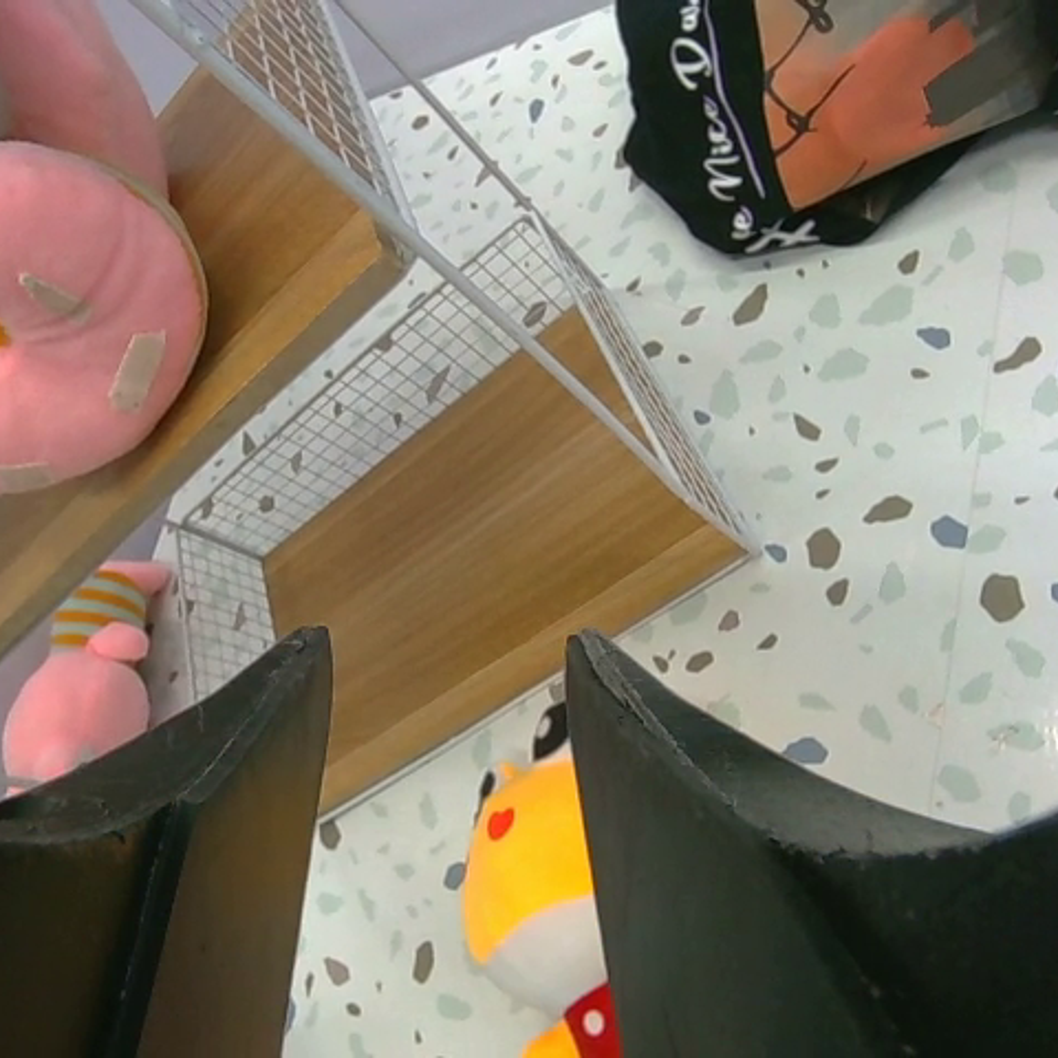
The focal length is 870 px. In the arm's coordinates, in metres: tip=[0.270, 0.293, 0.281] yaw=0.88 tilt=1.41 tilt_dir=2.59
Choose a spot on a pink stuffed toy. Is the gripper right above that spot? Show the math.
Pink stuffed toy: pixel (9, 164)
Spot straight below the gripper: (877, 838)
Gap right in the image ≈ -0.066 m
Gap up in the image ≈ 0.106 m
Image right, in the arm's axes = (cos(yaw), sin(yaw)) = (cos(0.88), sin(0.88)) = (0.637, 0.771)
Image up, in the arm's axes = (-sin(yaw), cos(yaw)) = (-0.771, 0.637)
Move = gap right × image right + gap up × image up = -0.066 × (0.637, 0.771) + 0.106 × (-0.771, 0.637) = (-0.124, 0.017) m
New position = tip + move = (0.270, 0.293) + (-0.124, 0.017) = (0.146, 0.310) m
Length of the move = √((-0.124)² + 0.017²) = 0.125 m
Lined up (within 0.02 m)? 0.125 ≥ 0.02, so no
